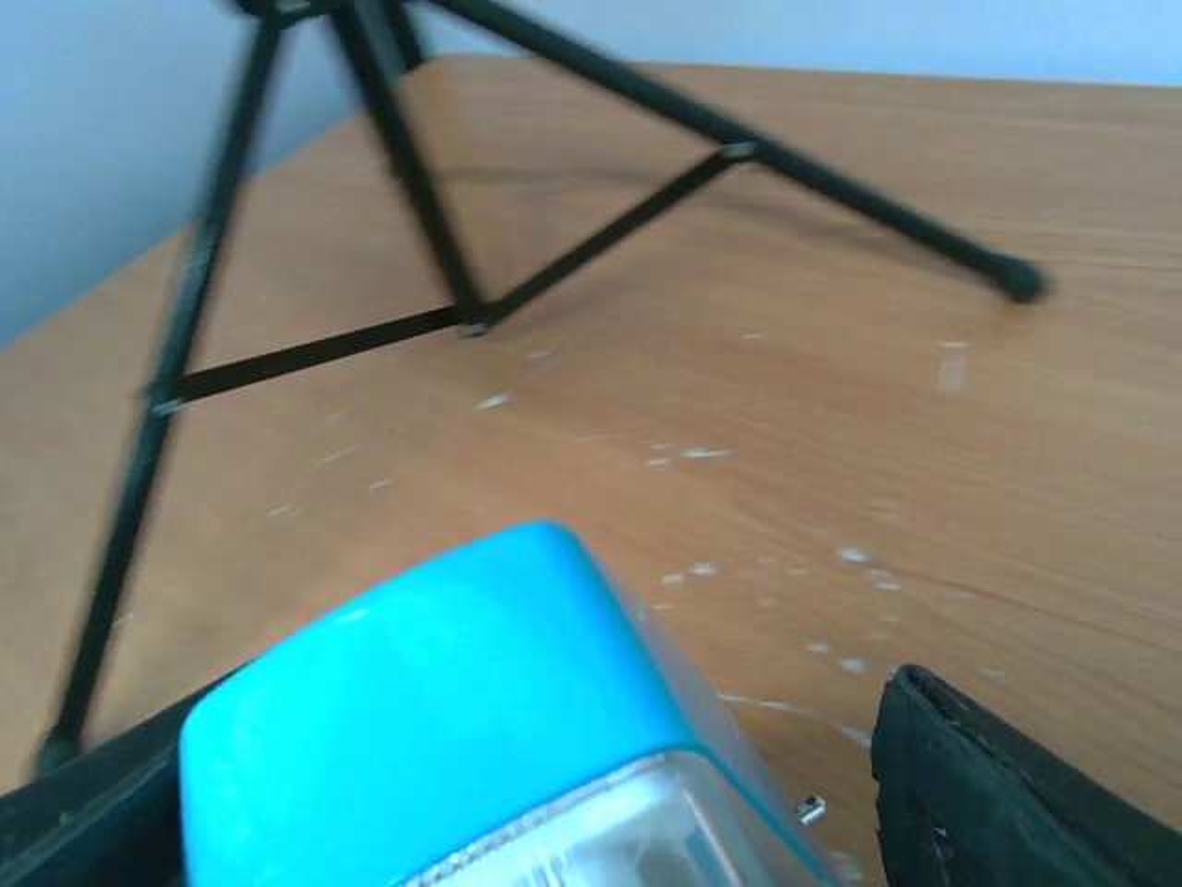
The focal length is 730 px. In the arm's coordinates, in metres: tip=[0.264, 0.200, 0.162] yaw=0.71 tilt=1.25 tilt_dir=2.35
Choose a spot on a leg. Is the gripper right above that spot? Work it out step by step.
Leg: pixel (63, 743)
Going straight down, the gripper lands at: (601, 686)
Error right in the picture ≈ -0.238 m
Error up in the picture ≈ 0.059 m (measured in the arm's xy plane; from this camera angle, the point appears below the landing spot)
Picture right, in the arm's axes = (cos(yaw), sin(yaw)) = (cos(0.71), sin(0.71)) = (0.758, 0.652)
Picture up, in the arm's axes = (-sin(yaw), cos(yaw)) = (-0.652, 0.758)
Move = error right × picture right + error up × picture up = -0.238 × (0.758, 0.652) + 0.059 × (-0.652, 0.758) = (-0.219, -0.110) m
Goal = tip + move = (0.264, 0.200) + (-0.219, -0.110) = (0.045, 0.090) m
Distance to move = √((-0.219)² + (-0.110)²) = 0.245 m
Lined up (within 0.02 m)? 0.245 ≥ 0.02, so no
